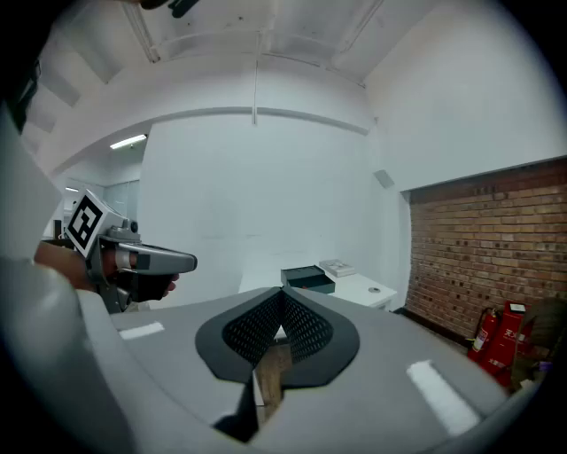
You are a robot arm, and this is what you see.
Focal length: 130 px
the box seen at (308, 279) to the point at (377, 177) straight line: 1278 mm.
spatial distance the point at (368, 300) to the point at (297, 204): 800 mm.
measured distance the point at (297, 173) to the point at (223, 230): 736 mm.
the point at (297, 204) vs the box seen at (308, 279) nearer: The box seen at (308, 279).
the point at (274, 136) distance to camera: 1033 mm.
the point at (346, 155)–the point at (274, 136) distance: 724 mm.
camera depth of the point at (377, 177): 1224 mm.
